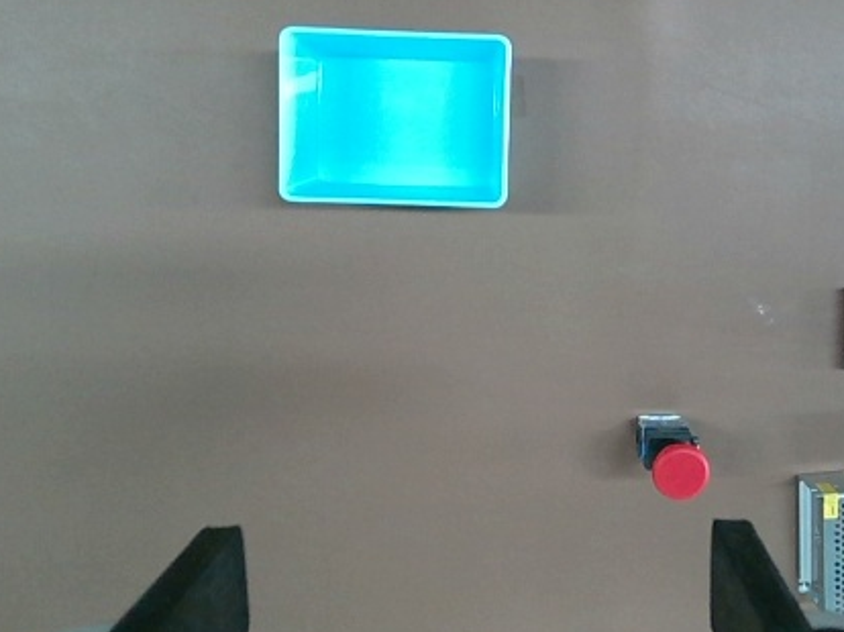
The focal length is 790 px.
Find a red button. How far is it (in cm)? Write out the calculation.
Location: (681, 469)
Edges: (653, 470), (710, 470)
Span in pixels = 710 - 653 = 57 px
Physical span ≈ 3.9 cm
Distance = focal length · physical span / span in pixels = 790 · 3.9 / 57 = 54.1 cm
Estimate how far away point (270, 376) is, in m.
0.581
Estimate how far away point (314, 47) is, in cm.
52.8
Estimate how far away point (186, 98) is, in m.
0.556
